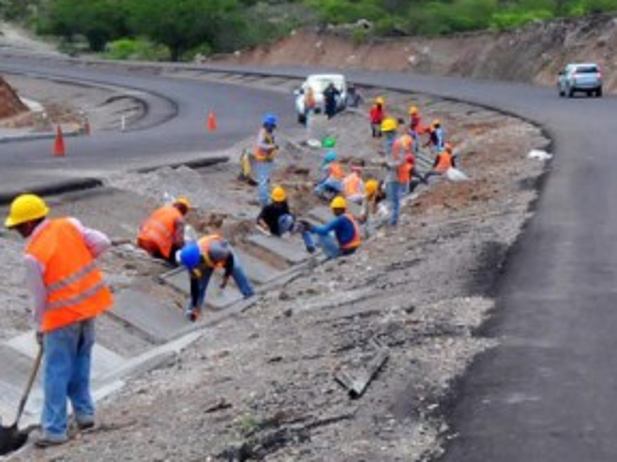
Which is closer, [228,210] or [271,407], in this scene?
[271,407]

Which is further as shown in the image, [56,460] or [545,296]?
[545,296]

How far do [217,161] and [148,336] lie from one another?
17.4 meters

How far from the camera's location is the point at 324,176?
36273 mm

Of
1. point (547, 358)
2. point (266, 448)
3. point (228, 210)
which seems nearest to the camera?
point (266, 448)

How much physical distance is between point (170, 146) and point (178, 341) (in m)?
21.5

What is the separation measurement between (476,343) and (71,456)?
3667 mm

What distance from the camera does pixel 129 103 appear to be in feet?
214

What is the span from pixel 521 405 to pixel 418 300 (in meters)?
5.82

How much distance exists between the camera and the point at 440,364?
13103 millimetres

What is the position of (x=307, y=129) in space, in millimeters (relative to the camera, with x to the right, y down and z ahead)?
(-29, -2808, 49023)

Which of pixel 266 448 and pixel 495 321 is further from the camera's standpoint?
pixel 495 321

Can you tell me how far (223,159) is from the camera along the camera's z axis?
124ft

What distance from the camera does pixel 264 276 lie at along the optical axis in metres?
25.9

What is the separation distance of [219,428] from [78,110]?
54443 mm

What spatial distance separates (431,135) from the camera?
41.4m

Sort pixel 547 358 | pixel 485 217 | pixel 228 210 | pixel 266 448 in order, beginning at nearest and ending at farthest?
pixel 266 448, pixel 547 358, pixel 485 217, pixel 228 210

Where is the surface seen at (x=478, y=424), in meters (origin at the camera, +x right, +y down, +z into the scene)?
(1.05, 1.19, 11.07)

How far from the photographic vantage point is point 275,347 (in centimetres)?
1617

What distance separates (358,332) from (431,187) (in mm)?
18443

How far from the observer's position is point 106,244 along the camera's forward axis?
12299 millimetres

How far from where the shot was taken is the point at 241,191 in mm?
34231

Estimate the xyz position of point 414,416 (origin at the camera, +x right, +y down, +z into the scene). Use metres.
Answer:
(0.67, 1.18, 11.37)
